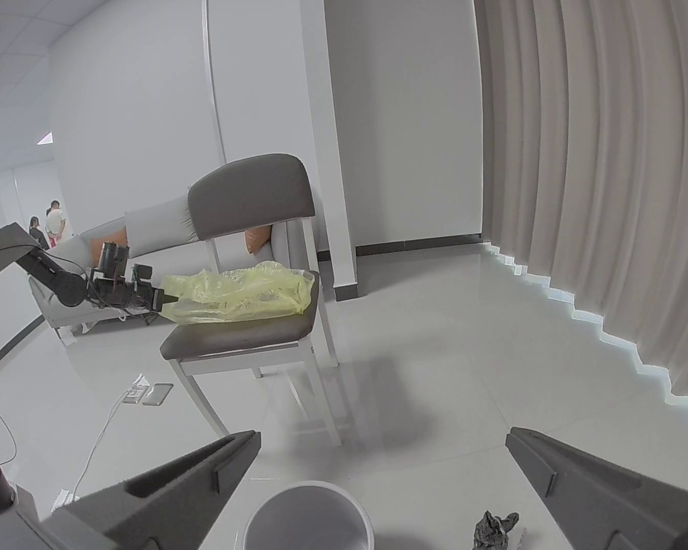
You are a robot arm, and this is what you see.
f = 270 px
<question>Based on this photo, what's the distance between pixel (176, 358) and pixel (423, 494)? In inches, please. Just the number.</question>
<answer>27.1</answer>
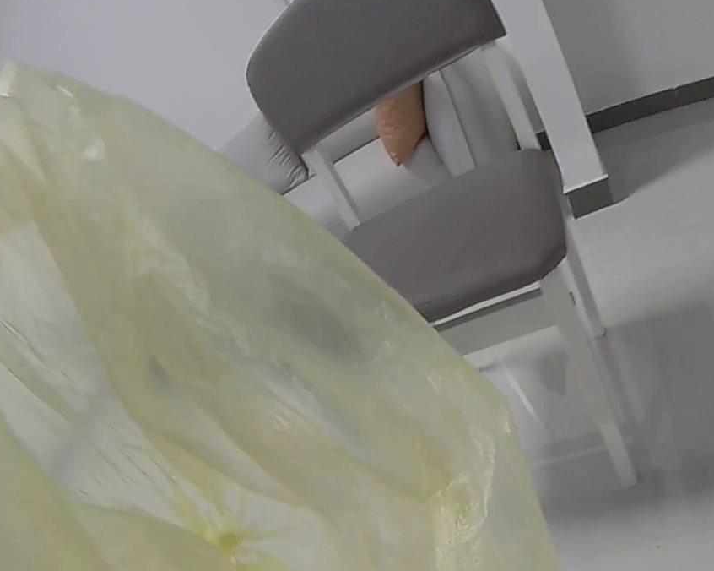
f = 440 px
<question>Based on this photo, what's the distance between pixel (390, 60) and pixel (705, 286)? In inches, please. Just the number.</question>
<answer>29.4</answer>
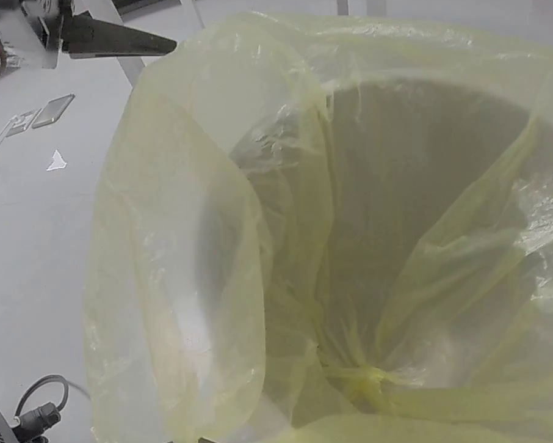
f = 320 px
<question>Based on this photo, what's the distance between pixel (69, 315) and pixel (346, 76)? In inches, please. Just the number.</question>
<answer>17.9</answer>
